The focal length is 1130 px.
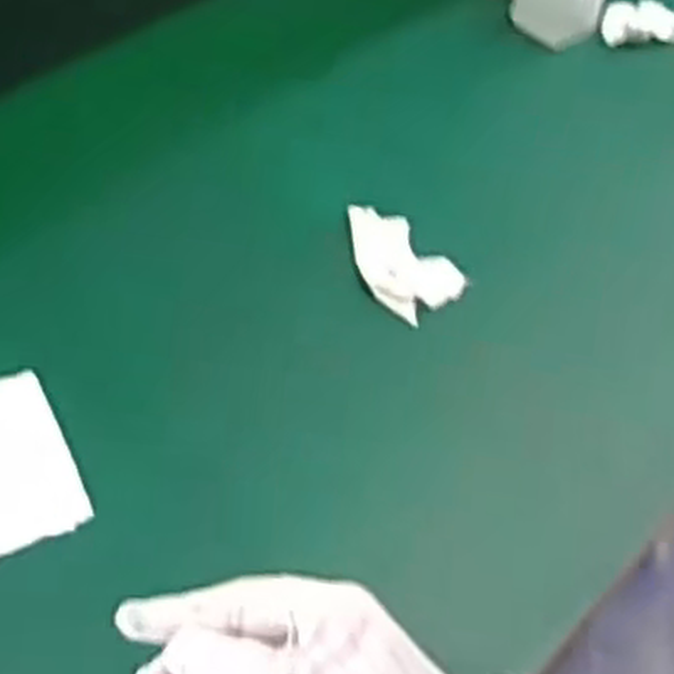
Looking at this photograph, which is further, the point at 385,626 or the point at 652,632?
the point at 652,632

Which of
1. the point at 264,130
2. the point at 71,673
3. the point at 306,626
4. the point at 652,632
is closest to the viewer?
the point at 306,626

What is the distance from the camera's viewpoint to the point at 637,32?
88.3cm

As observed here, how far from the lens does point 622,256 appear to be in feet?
2.39

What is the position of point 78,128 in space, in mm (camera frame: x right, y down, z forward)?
(-168, -136, 736)

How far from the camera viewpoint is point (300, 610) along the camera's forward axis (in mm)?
450

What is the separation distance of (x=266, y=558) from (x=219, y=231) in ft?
0.73

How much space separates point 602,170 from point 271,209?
9.64 inches

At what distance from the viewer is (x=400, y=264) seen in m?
0.70

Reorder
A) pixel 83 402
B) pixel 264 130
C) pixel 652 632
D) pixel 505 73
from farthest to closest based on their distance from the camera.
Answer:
pixel 652 632, pixel 505 73, pixel 264 130, pixel 83 402

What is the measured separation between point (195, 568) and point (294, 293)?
0.642 ft

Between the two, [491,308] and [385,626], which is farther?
[491,308]

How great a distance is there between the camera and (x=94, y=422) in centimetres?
61.4

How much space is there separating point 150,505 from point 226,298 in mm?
150

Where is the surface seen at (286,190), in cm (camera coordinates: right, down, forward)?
(-3.3, -9.5, 73.4)

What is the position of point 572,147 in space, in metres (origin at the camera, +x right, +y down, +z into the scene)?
(0.170, -0.137, 0.814)

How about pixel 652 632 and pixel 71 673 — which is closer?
pixel 71 673

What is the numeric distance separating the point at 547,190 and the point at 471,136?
0.238 feet

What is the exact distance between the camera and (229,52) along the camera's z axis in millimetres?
830

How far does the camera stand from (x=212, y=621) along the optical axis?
1.489 ft

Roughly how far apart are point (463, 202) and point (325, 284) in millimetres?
123

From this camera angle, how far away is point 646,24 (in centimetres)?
89.1

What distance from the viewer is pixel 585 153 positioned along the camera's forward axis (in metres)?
0.81
